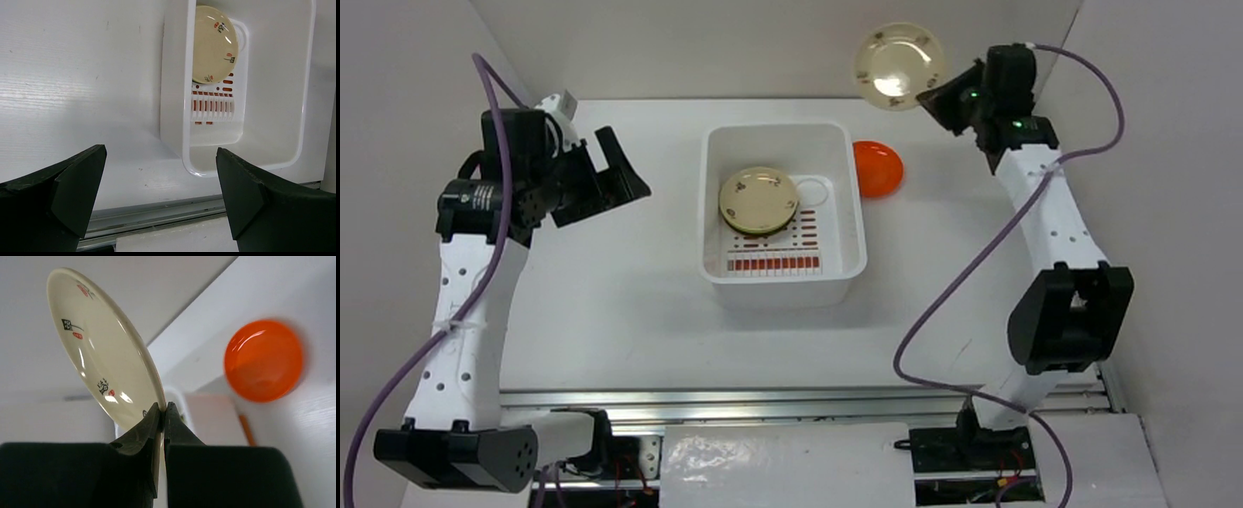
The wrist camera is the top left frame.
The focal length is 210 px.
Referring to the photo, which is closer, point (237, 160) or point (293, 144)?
point (237, 160)

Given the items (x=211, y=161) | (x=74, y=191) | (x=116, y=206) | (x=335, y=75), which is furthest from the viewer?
(x=335, y=75)

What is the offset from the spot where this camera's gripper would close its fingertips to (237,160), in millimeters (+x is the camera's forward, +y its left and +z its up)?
(-36, -45, -1)

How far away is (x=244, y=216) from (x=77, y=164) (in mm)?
85

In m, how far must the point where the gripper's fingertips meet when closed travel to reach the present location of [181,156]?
0.169

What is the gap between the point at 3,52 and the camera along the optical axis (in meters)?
0.335

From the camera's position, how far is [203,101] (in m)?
0.472

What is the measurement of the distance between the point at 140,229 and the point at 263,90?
0.438 meters

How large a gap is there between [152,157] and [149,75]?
0.180m

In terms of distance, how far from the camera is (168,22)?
39.2cm

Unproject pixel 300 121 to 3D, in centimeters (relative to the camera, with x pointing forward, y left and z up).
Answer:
(41.3, -26.7, 1.2)

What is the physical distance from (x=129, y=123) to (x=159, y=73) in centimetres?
12.8

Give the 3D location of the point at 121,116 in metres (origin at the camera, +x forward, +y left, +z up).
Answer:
(0.425, 0.096, 0.024)

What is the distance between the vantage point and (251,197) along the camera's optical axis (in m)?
0.086

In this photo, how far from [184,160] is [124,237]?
0.271 meters

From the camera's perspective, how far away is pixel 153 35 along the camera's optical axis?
1.428ft

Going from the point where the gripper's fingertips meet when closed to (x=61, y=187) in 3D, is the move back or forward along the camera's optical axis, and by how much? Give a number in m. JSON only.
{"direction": "back", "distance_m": 0.059}

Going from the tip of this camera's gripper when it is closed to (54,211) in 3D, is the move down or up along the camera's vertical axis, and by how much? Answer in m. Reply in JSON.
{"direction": "down", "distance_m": 0.018}

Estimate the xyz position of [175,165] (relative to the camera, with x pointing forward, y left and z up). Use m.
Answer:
(0.492, -0.018, -0.090)

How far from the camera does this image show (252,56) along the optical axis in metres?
0.510

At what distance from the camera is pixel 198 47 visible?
0.422 metres

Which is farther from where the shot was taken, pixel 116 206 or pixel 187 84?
pixel 116 206

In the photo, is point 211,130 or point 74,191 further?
point 211,130

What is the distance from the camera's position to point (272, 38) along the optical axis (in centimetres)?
46.2

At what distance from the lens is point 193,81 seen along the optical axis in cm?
43.9

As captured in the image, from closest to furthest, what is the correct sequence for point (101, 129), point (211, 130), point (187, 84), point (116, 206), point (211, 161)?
point (187, 84)
point (211, 161)
point (101, 129)
point (116, 206)
point (211, 130)
